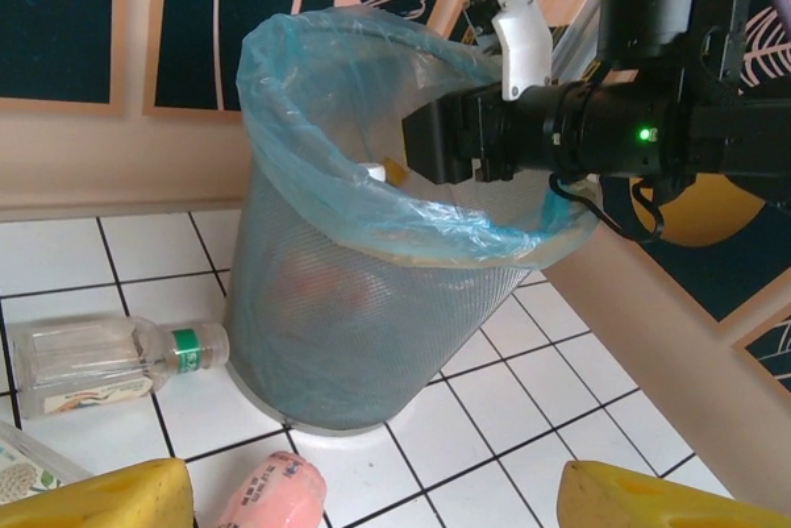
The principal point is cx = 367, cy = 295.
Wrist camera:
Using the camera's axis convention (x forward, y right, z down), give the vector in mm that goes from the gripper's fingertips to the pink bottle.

(260, -77, 122)

